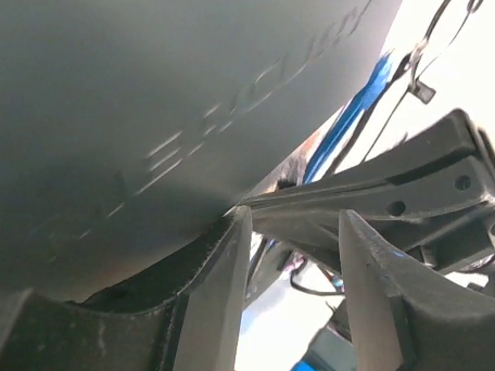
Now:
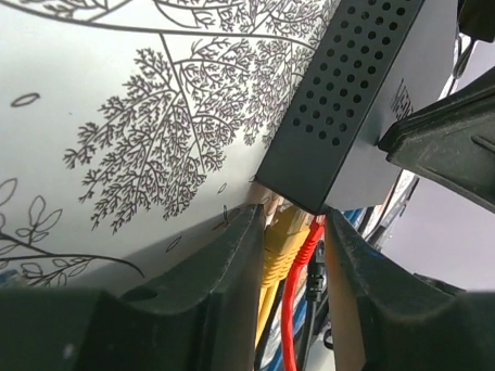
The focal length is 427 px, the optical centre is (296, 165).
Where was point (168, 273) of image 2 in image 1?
on the gripper
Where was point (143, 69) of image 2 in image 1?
out of view
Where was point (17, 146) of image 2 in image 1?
out of view
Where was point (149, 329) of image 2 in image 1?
on the gripper
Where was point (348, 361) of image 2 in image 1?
on the gripper
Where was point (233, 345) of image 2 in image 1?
on the gripper
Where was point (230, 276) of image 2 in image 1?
on the gripper
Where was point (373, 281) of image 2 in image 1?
on the gripper
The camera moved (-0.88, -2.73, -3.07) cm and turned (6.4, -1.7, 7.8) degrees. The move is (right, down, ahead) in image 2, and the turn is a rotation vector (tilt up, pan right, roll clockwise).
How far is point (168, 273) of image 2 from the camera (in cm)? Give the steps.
Same point in image 1: it moves with the camera, so can't triangulate
Depth by eye ≈ 8.7 cm
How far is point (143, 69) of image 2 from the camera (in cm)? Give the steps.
Same point in image 1: out of view, so can't triangulate
Depth by eye ≈ 7.7 cm
